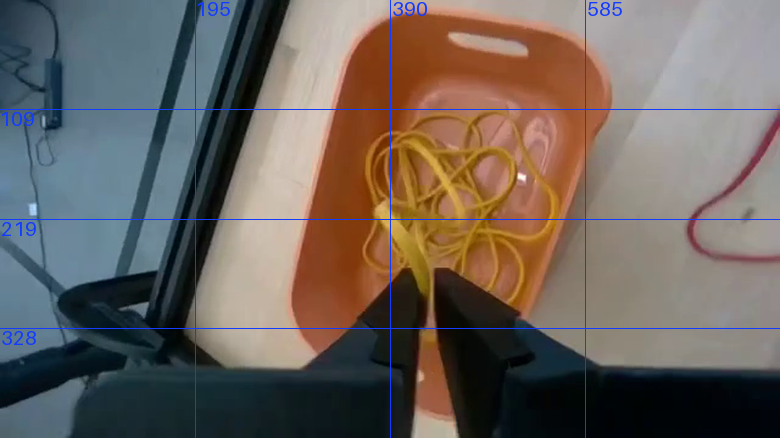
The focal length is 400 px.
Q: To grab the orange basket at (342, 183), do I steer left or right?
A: left
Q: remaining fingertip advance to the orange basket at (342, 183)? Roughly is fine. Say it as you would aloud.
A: eighty-four millimetres
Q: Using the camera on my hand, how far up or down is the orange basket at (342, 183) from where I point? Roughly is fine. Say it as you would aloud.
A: up: ten millimetres
